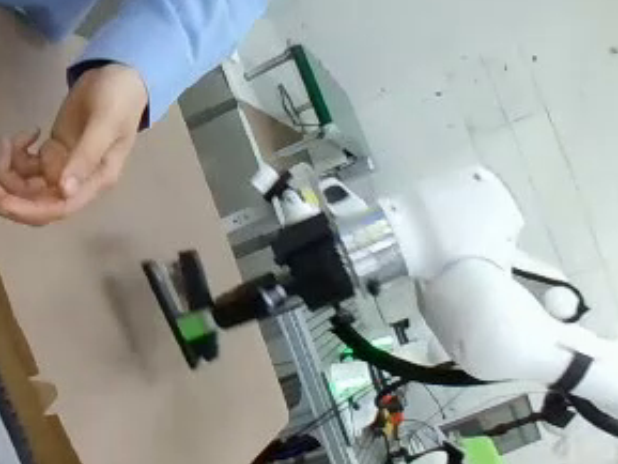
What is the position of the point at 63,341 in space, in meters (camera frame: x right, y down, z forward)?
(-0.219, 0.097, 0.664)

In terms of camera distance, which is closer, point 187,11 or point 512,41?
point 187,11

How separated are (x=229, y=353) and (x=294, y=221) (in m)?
0.341

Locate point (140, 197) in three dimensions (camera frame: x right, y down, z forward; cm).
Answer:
(-20.7, -4.3, 93.8)

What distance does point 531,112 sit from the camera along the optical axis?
330.0 centimetres

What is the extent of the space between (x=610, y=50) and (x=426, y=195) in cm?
289.0

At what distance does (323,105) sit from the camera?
208.8 cm

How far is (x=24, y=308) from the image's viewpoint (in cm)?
62.5

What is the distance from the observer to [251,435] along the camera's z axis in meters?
1.004

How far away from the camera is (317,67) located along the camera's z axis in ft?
7.233

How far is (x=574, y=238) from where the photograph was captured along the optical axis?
3251 millimetres

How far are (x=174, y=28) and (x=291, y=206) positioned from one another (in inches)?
8.88

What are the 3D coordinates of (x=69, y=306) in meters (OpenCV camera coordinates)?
(-0.222, 0.069, 0.695)

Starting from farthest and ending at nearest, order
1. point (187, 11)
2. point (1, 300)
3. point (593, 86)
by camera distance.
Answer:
1. point (593, 86)
2. point (187, 11)
3. point (1, 300)

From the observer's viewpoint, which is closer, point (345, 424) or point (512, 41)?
point (345, 424)

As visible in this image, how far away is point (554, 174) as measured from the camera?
327.5cm

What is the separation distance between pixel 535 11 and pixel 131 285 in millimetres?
2954

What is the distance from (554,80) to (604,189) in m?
0.517

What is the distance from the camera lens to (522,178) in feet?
10.810

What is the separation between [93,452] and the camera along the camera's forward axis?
0.643 meters

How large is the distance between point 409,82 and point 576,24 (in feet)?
2.679

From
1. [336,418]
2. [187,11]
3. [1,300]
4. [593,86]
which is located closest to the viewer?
[1,300]
